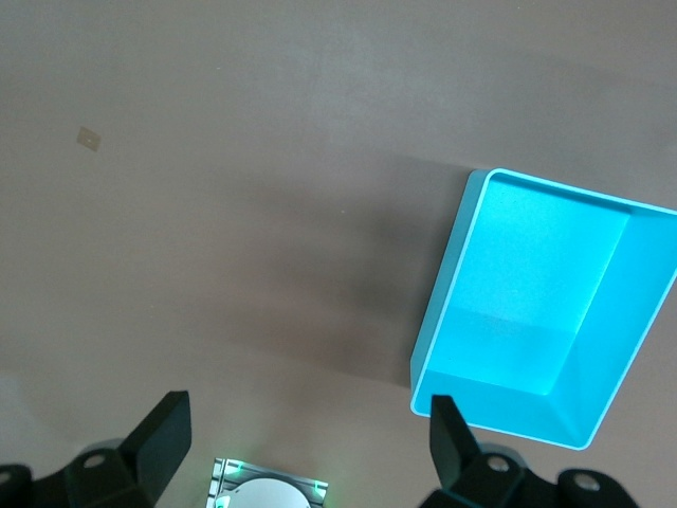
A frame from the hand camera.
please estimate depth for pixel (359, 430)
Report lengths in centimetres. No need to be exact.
66 cm.
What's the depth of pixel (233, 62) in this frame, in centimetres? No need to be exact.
Somewhere near 51 cm.
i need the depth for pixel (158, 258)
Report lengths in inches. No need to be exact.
The depth is 23 in.
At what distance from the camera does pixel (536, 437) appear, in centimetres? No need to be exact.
Its depth is about 52 cm.
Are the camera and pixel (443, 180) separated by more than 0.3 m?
Yes.
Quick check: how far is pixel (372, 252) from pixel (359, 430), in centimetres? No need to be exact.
Approximately 30 cm.
